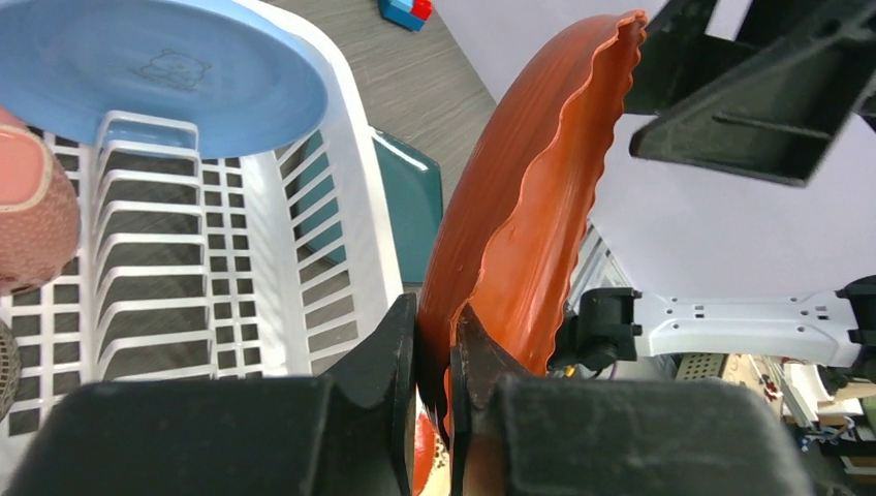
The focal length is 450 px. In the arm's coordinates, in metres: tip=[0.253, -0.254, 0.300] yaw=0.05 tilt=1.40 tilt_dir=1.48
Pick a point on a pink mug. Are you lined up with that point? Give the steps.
Pink mug: at (37, 195)
Where the gripper would land, going straight down: (212, 402)
Error right in the image ≈ -0.129 m
Error up in the image ≈ 0.077 m
Image right, in the arm's axes = (cos(yaw), sin(yaw)) = (cos(0.05), sin(0.05)) = (0.999, 0.050)
Image up, in the arm's axes = (-sin(yaw), cos(yaw)) = (-0.050, 0.999)
Move = error right * image right + error up * image up = -0.129 * (0.999, 0.050) + 0.077 * (-0.050, 0.999) = (-0.133, 0.070) m
Goal = tip + move = (0.253, -0.254) + (-0.133, 0.070) = (0.120, -0.184) m
Length of the move = sqrt((-0.133)^2 + 0.070^2) = 0.150 m
Lined up (within 0.02 m)? 0.150 >= 0.02, so no
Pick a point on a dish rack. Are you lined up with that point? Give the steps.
Dish rack: at (195, 295)
Where the gripper would land, going straight down: (212, 402)
Error right in the image ≈ -0.036 m
Error up in the image ≈ 0.066 m
Image right, in the arm's axes = (cos(yaw), sin(yaw)) = (cos(0.05), sin(0.05)) = (0.999, 0.050)
Image up, in the arm's axes = (-sin(yaw), cos(yaw)) = (-0.050, 0.999)
Move = error right * image right + error up * image up = -0.036 * (0.999, 0.050) + 0.066 * (-0.050, 0.999) = (-0.039, 0.064) m
Goal = tip + move = (0.253, -0.254) + (-0.039, 0.064) = (0.214, -0.190) m
Length of the move = sqrt((-0.039)^2 + 0.064^2) = 0.075 m
Lined up (within 0.02 m)? 0.075 >= 0.02, so no
